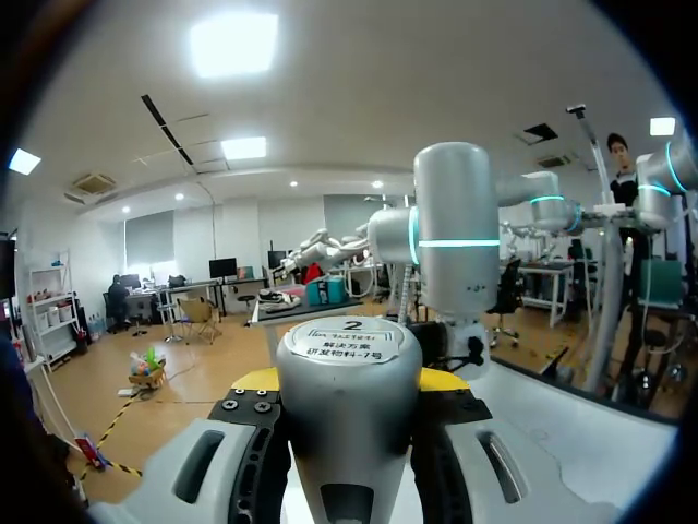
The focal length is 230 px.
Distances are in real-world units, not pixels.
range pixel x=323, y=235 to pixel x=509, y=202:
2.09 metres
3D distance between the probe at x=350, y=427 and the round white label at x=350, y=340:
0.03 metres
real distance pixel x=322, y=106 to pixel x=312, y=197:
3.02 metres
